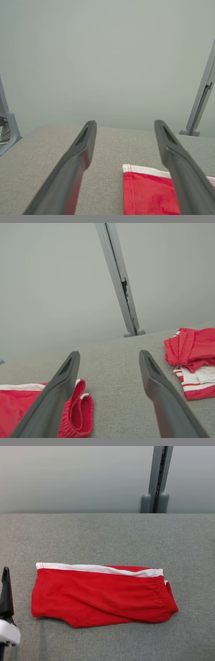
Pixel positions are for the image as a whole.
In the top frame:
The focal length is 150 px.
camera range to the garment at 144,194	9 inches
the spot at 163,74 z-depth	26 inches
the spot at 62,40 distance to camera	27 inches
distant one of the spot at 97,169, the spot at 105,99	The spot at 105,99
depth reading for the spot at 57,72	29 inches
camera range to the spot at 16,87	32 inches
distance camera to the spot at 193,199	2 inches
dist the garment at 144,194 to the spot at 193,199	9 inches
